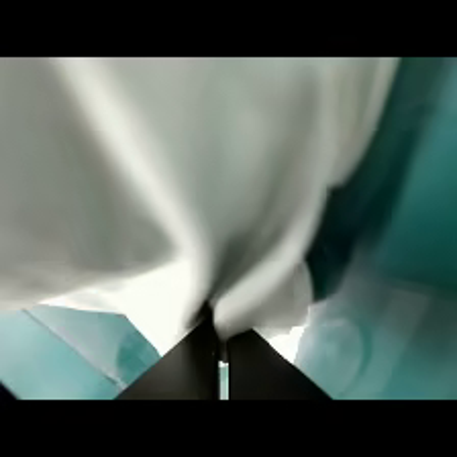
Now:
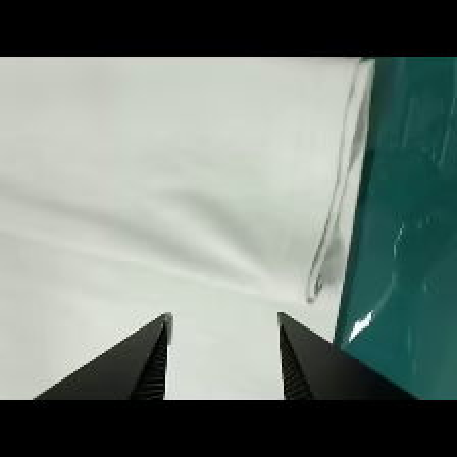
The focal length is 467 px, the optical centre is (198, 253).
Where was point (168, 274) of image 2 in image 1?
out of view
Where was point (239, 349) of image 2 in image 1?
out of view
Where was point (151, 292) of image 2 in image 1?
out of view
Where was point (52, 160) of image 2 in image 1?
out of view
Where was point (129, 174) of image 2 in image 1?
out of view
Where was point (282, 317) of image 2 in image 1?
on the gripper
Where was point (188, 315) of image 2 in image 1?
out of view
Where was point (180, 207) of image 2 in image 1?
out of view
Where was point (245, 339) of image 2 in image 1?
out of view
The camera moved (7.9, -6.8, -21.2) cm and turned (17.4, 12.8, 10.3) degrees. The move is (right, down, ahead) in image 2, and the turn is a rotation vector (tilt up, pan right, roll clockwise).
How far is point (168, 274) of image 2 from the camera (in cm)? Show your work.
Same point in image 1: out of view, so can't triangulate
Depth by eye ≈ 28.9 cm
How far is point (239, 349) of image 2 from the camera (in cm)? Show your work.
Same point in image 1: out of view, so can't triangulate
Depth by eye ≈ 29.0 cm
